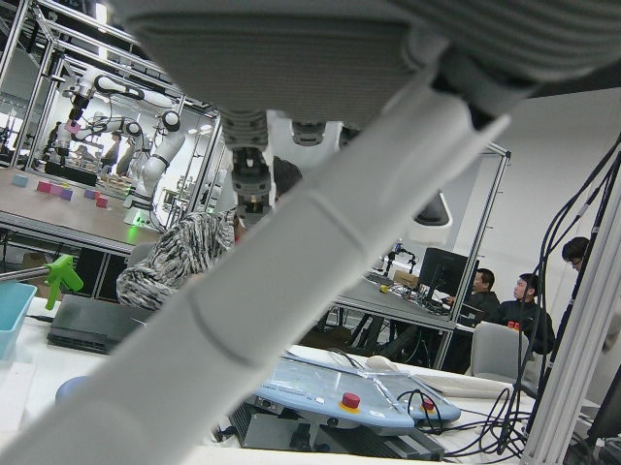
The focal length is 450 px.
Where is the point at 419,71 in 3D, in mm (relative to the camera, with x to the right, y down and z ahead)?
(22, -33, 94)

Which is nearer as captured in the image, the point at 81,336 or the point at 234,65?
the point at 234,65

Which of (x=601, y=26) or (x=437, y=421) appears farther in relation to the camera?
(x=437, y=421)

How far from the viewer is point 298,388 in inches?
28.75

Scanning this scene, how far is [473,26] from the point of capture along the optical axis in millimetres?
77

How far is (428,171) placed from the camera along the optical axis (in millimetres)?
88

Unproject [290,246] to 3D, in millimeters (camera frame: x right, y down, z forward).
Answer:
(-4, 3, 81)

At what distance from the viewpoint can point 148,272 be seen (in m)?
1.271

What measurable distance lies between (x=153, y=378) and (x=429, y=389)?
1.192m

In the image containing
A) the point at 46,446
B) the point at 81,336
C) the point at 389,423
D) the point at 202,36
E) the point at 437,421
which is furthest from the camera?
the point at 437,421

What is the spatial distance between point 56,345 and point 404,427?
0.650m

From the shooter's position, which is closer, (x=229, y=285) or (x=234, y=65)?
(x=229, y=285)

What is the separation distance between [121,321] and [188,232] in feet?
1.555

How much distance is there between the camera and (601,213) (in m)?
0.756

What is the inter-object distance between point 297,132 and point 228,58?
3.55 inches

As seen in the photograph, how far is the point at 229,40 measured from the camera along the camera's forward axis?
0.097 metres

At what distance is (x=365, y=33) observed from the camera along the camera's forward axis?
0.308 feet

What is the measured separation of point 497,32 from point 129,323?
104.8cm

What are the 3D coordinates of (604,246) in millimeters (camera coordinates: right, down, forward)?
(471, 26, 723)

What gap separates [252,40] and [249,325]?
61 millimetres

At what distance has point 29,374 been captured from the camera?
1.954ft

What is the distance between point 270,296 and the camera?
79 millimetres

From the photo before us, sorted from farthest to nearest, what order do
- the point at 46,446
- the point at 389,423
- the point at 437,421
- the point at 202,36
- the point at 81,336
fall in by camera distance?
the point at 437,421 > the point at 81,336 > the point at 389,423 > the point at 202,36 > the point at 46,446
